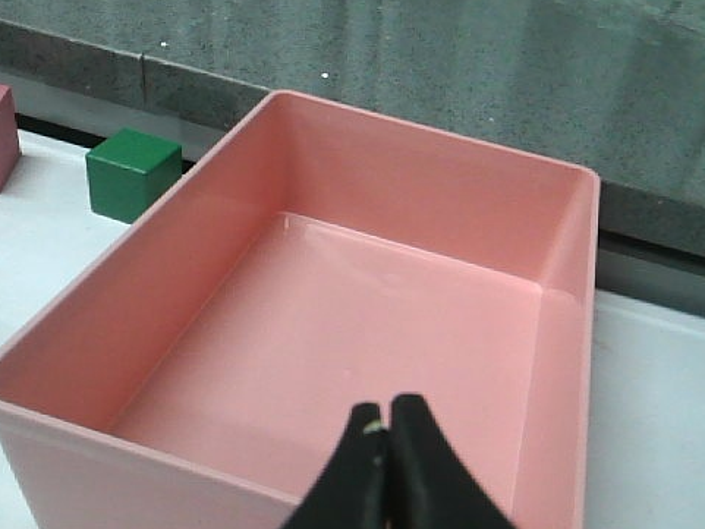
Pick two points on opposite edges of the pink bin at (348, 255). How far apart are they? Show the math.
Real size: about 25.3 cm
Edges: (22, 330), (588, 357)
Apparent size = sqrt((588 - 22)^2 + (357 - 330)^2) = 567 px
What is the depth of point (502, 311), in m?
0.51
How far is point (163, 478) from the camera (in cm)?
27.0
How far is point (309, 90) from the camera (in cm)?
54.6
